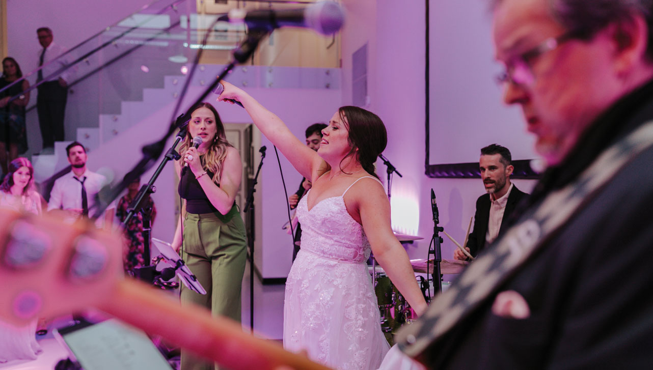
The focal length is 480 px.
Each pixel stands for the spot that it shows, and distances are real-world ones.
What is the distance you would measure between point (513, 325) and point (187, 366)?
2.76 meters

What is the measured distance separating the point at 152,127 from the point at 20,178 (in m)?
2.25

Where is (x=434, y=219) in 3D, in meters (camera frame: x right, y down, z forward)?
(0.57, 0.18, 2.53)

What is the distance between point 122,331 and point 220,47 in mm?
5141

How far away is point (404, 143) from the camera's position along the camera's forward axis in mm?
5379

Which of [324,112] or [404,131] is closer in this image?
[404,131]

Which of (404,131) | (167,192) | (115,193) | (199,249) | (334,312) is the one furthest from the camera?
(167,192)

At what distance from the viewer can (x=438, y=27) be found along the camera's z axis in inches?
173

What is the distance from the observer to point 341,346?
2.03m

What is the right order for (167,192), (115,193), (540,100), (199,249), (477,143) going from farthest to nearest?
(167,192) → (477,143) → (199,249) → (115,193) → (540,100)

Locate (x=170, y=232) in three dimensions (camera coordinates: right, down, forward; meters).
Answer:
(-2.11, 0.65, 6.46)

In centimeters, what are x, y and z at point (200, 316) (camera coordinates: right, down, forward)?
(-14, 15, 54)

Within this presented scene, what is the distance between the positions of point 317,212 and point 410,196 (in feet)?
10.5

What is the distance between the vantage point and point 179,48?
6.32m

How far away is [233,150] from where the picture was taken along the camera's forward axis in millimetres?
3109

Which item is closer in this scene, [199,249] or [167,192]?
[199,249]

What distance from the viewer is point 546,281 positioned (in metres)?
0.49

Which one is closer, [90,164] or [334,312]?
[334,312]

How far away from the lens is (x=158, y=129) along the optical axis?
21.2 feet

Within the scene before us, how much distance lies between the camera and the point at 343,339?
2037 millimetres

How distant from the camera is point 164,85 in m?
6.41

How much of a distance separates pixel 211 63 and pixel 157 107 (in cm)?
94

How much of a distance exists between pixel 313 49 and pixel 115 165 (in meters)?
3.23
